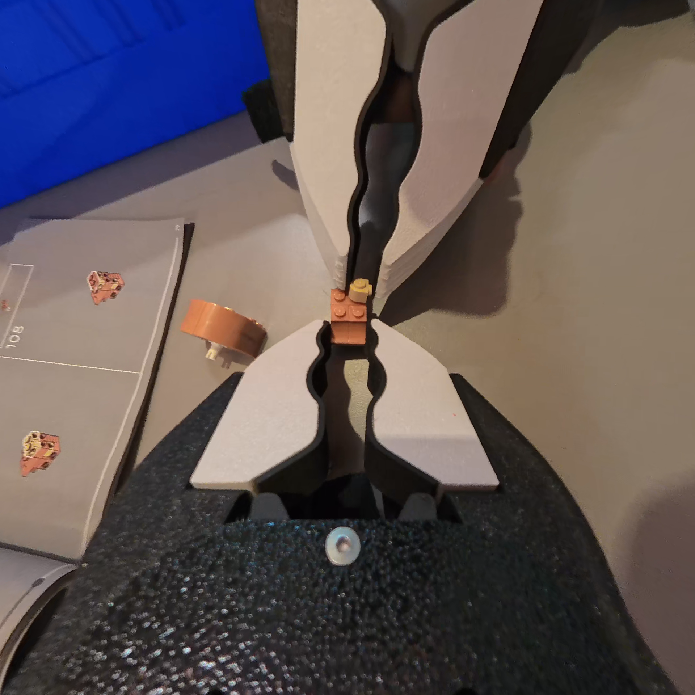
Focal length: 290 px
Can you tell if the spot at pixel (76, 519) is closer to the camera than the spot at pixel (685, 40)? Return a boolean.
True

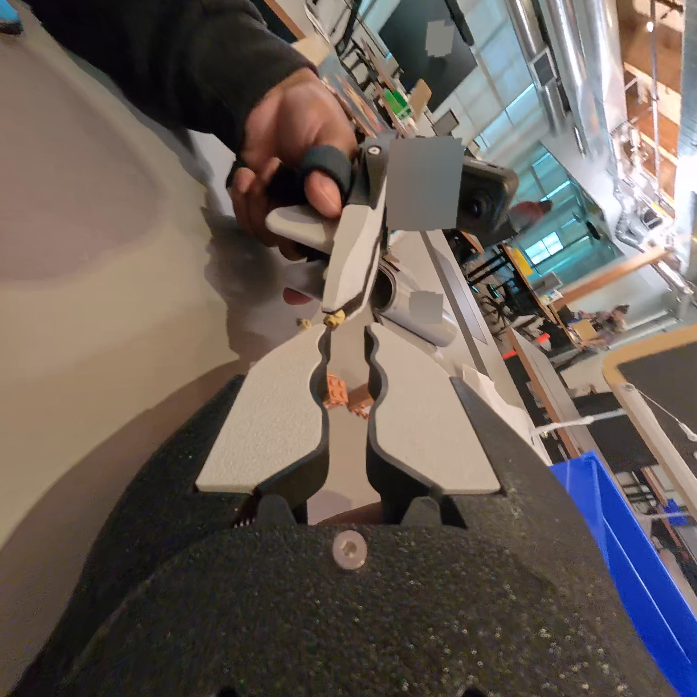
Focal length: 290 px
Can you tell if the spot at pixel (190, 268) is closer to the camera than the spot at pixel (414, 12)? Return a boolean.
True

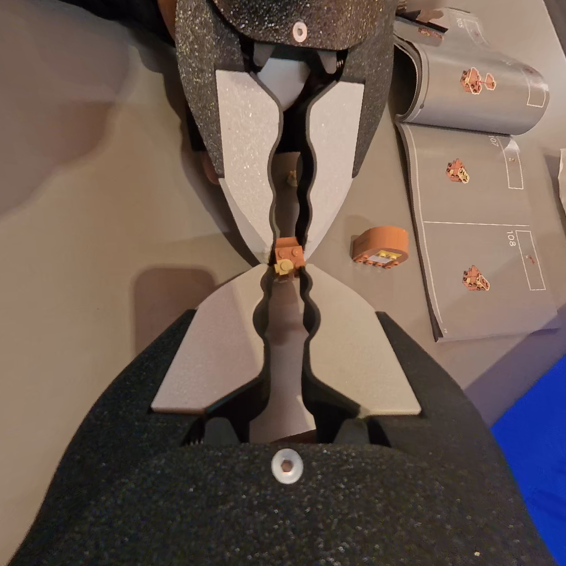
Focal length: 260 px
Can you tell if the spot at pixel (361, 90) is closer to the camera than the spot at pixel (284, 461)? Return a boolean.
False

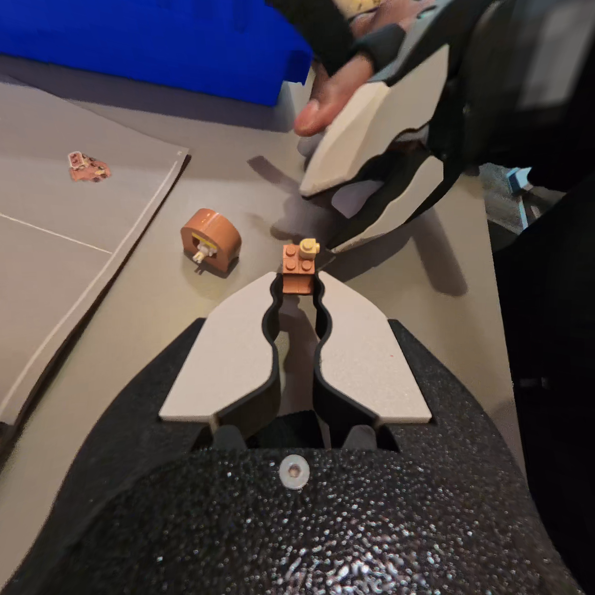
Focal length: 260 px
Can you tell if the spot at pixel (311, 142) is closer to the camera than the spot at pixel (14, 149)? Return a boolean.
False

